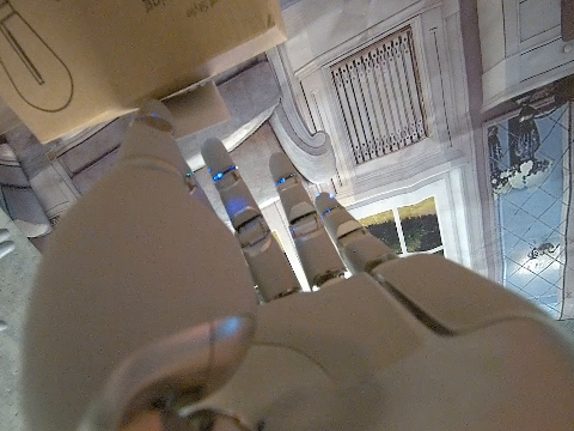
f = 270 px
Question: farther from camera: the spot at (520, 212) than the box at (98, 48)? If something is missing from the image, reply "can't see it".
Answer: yes

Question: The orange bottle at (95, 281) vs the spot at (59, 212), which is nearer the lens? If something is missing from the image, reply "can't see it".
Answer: can't see it

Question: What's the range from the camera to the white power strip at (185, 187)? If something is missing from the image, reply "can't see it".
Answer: can't see it

